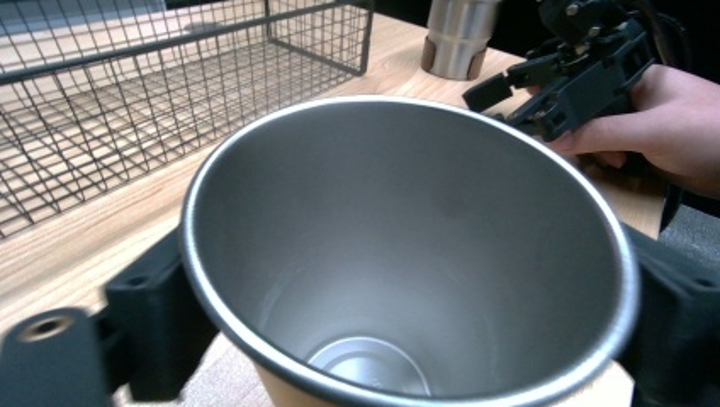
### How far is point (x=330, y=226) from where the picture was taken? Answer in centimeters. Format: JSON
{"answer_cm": 11.1}

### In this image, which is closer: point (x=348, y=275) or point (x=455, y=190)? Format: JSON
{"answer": "point (x=455, y=190)"}

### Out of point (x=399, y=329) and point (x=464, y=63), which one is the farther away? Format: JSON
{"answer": "point (x=464, y=63)"}

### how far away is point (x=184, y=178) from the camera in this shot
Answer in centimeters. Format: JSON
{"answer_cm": 24.2}

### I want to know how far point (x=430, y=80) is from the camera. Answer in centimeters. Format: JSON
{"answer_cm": 40.3}

